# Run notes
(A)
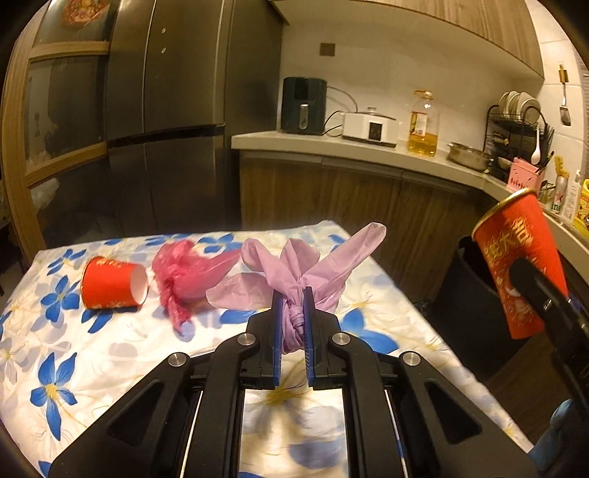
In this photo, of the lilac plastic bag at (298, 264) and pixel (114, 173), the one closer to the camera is the lilac plastic bag at (298, 264).
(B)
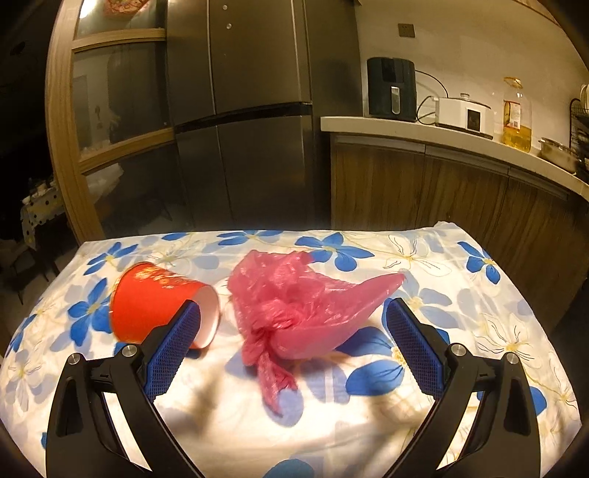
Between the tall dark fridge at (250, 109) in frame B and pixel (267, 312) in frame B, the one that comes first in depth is pixel (267, 312) in frame B.
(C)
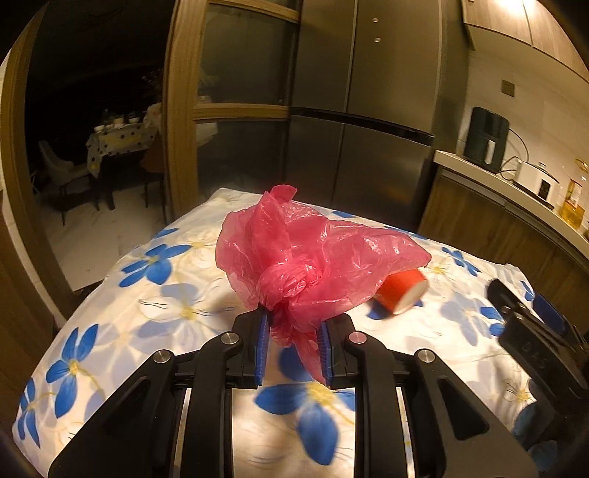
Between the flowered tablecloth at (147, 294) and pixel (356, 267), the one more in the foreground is pixel (356, 267).
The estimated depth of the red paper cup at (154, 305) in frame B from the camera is 14.0 centimetres.
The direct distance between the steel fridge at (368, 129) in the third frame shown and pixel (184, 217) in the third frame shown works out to 72.9 centimetres.
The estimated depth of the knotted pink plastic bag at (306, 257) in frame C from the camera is 10.0 centimetres.
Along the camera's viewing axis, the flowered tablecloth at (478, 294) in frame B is 20.2 centimetres out.
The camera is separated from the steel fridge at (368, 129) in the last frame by 76.5 centimetres.
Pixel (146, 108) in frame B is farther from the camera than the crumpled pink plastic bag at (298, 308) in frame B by 70.9 centimetres.
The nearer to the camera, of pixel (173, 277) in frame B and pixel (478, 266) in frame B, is pixel (173, 277) in frame B.
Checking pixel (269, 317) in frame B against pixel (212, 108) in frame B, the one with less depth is pixel (269, 317) in frame B.
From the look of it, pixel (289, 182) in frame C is 121.1 centimetres from the camera.
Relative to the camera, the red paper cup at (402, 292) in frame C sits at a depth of 20.4 centimetres.
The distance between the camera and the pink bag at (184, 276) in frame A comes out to 22.1 centimetres.
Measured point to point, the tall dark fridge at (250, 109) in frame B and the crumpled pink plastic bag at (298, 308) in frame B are 71.8 centimetres apart.
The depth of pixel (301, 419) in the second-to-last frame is 11.2 centimetres.
